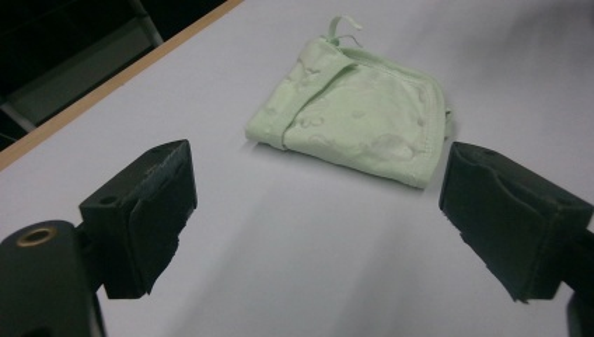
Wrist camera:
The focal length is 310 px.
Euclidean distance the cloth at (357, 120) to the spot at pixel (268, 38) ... 0.22 m
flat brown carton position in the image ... No flat brown carton in this image
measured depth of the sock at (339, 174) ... No sock in this image
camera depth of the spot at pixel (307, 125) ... 0.21 m
